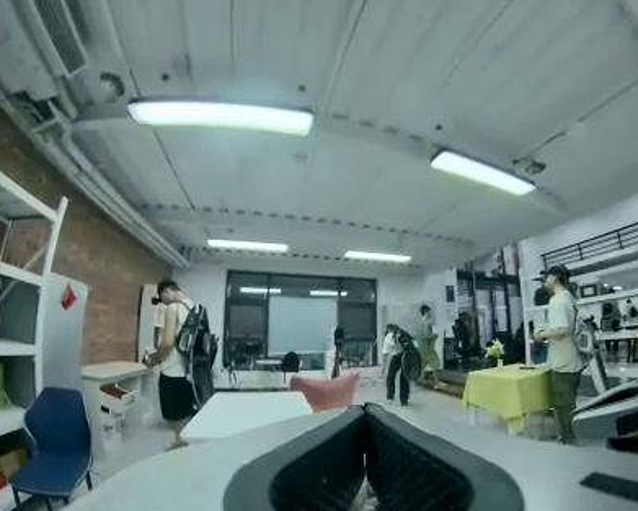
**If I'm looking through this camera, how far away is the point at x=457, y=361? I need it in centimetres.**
About 474.5 centimetres from the camera.

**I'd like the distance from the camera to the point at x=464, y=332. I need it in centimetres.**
Looks like 468.6 centimetres.

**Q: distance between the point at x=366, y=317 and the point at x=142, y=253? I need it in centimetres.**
My estimate is 444.8 centimetres.

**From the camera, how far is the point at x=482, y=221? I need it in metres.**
Looks like 3.322 metres.

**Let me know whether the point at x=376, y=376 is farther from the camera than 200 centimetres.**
Yes.

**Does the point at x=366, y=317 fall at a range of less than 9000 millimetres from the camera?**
Yes.

